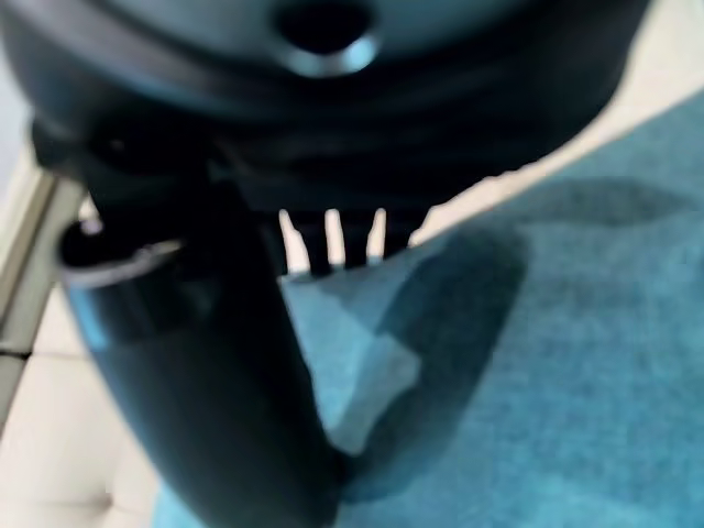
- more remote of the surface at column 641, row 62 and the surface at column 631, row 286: The surface at column 641, row 62.
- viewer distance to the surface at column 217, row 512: 7.6 cm.
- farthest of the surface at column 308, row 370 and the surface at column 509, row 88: The surface at column 308, row 370.
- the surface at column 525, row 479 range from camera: 7.0 cm.
